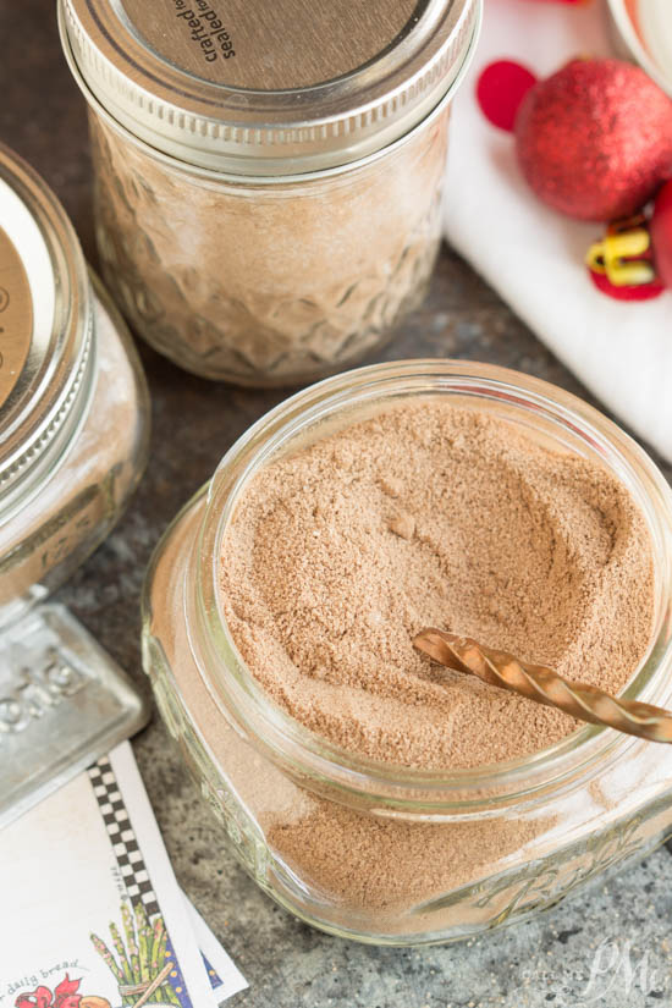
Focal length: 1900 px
> Hey, which is nearer the camera, the cocoa powder mix seen at (438, 568) or the red pom pom seen at (504, 92)?
The cocoa powder mix
> Jaw opening for the cocoa powder mix seen at (438, 568)?
7.3 cm
> Give me a length estimate for the red pom pom seen at (504, 92).
1.5 cm
